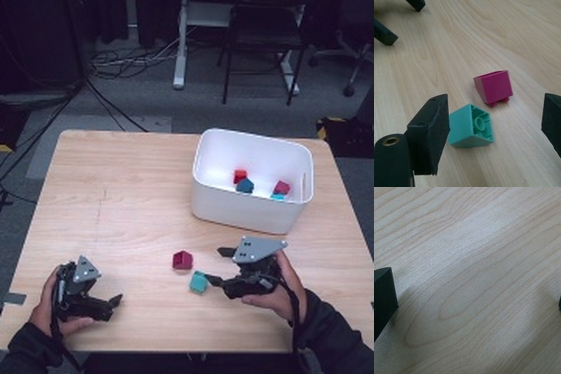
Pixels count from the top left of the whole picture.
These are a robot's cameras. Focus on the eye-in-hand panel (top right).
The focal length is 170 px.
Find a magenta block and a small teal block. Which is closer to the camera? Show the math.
Magenta block: pixel (494, 86), depth ≈ 17.9 cm
Small teal block: pixel (470, 131), depth ≈ 14.2 cm
Compare the depths: 14.2 < 17.9
Closer: small teal block
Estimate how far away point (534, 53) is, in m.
0.249
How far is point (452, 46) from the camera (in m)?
0.246
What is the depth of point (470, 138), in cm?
14.5
